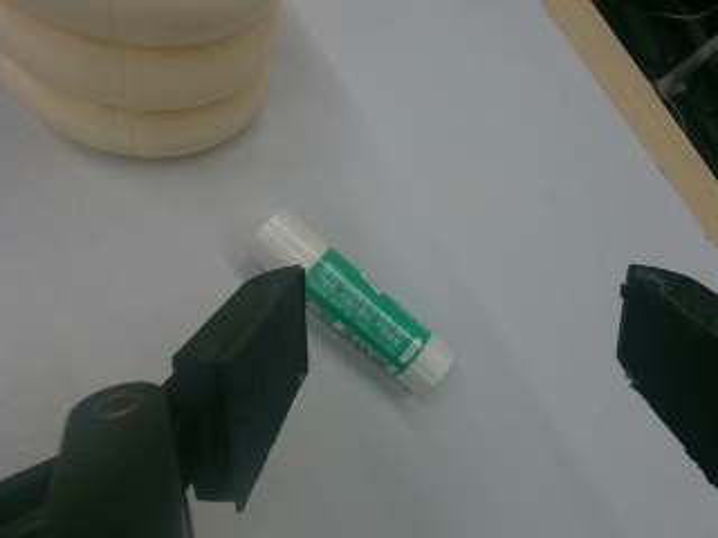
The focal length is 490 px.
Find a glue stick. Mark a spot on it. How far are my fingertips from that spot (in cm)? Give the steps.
Where the fingertips would meet: pixel (459, 296), depth ≈ 11.2 cm
Glue stick: pixel (355, 314), depth ≈ 19.7 cm
Ahead = object depth - fingertip depth = 19.7 - 11.2 = 8.5 cm
Right of the fingertips ≈ -3.5 cm
Down from the fingertips ≈ 1.2 cm
Total distance = √(ahead² + right² + down²) = √(8.5² + (-3.5)² + 1.2²) = 9.3 cm
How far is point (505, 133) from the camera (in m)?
0.299
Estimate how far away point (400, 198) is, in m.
0.251
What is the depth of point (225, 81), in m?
0.177
